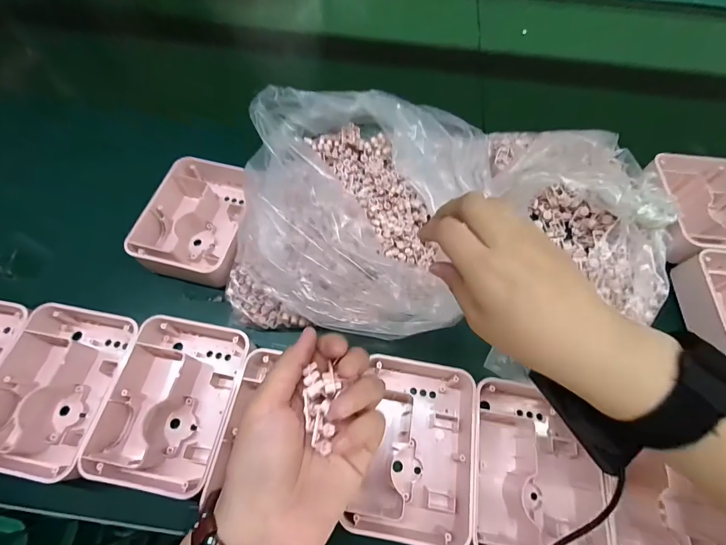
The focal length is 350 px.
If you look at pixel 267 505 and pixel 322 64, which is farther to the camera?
pixel 322 64

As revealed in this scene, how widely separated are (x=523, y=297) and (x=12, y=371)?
40.1cm

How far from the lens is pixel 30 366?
0.305 m

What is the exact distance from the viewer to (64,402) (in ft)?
1.014

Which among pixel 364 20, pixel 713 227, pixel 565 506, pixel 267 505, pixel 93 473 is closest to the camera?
pixel 267 505

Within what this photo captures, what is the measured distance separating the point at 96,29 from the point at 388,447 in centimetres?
102.2

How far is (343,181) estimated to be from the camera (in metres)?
0.379

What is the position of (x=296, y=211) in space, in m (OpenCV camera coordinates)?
(-0.066, -0.060, 0.343)

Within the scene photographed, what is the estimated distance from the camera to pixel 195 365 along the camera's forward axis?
32.3cm

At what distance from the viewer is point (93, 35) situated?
30.60 inches

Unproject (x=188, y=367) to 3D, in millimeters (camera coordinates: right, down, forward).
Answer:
(-160, 87, 318)

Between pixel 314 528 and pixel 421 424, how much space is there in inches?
6.23

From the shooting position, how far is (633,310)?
12.67 inches

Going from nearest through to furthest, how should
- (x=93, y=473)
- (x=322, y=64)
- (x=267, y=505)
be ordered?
(x=267, y=505) → (x=93, y=473) → (x=322, y=64)

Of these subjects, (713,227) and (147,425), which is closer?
(147,425)

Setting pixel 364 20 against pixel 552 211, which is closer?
pixel 552 211

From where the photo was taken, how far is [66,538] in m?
0.336

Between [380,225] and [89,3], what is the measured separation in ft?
2.778

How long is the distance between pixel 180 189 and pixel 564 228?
1.442 feet

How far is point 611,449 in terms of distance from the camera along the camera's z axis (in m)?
0.202

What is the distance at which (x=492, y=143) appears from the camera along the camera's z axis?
0.422 metres

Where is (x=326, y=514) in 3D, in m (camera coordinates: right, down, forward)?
(-0.019, 0.125, 0.180)

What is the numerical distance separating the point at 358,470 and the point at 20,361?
310 millimetres
